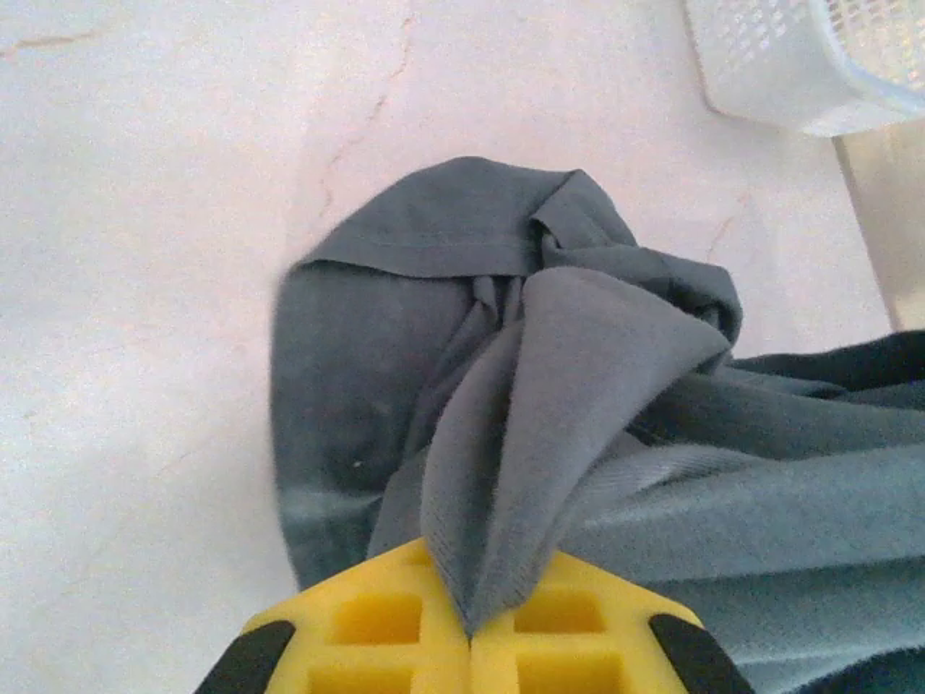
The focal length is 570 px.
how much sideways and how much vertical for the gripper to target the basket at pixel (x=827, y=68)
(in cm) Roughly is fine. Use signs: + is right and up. (+23, +8)
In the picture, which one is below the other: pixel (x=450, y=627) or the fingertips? pixel (x=450, y=627)
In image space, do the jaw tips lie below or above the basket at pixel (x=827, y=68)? below
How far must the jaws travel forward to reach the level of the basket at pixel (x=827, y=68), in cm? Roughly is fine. 33
